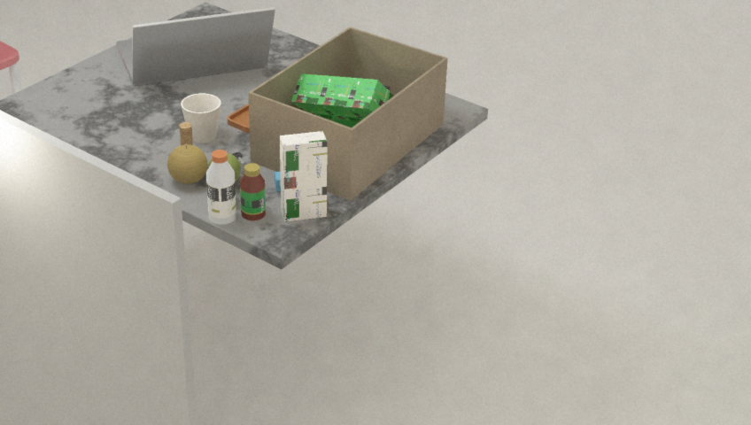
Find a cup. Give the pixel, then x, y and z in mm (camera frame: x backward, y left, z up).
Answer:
[202,116], at (-2679, 374, 208)

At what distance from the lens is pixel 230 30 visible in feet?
9.406

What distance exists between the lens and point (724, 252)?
3.675 metres

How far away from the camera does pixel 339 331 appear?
3326 millimetres

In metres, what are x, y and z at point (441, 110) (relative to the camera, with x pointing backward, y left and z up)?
(-2.795, -0.149, 0.231)

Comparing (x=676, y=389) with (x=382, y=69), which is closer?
(x=382, y=69)

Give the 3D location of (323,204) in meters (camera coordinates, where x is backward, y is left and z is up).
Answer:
(-2.491, 0.104, 0.017)

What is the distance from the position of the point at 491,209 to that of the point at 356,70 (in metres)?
1.070

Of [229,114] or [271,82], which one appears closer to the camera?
[271,82]

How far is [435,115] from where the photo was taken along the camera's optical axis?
109.29 inches

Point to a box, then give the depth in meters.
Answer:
(339, 96), 2.639 meters

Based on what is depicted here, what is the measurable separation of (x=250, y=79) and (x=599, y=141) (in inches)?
63.09

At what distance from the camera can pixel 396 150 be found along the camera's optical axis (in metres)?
2.665

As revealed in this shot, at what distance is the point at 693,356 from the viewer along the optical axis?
129.40 inches

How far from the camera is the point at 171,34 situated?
2813mm

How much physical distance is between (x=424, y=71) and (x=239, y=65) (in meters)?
0.487

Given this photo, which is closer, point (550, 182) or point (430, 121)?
point (430, 121)

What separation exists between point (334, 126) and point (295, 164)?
12.7 cm

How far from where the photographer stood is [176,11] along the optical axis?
16.051 feet
